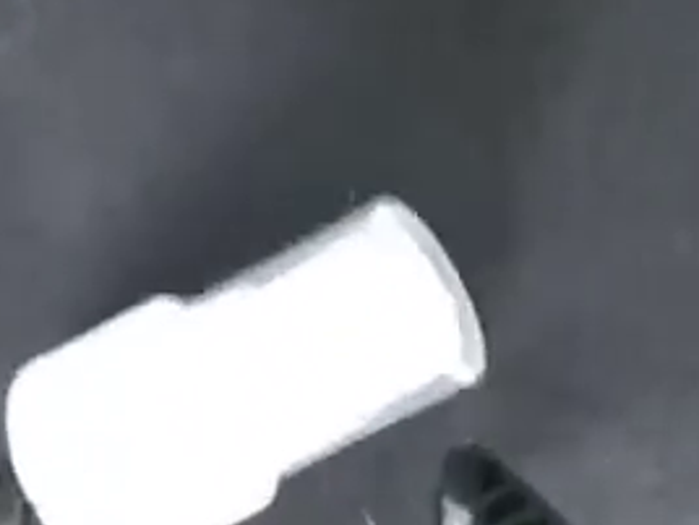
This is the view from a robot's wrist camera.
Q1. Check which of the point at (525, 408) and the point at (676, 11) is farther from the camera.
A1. I think the point at (525, 408).

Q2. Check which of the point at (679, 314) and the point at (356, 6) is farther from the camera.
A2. I think the point at (679, 314).

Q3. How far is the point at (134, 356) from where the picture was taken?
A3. 11.0 cm.

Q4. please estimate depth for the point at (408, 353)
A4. 11.1 cm.

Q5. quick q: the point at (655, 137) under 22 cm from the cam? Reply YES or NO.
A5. YES

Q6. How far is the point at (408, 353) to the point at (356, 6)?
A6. The distance is about 3.2 cm.

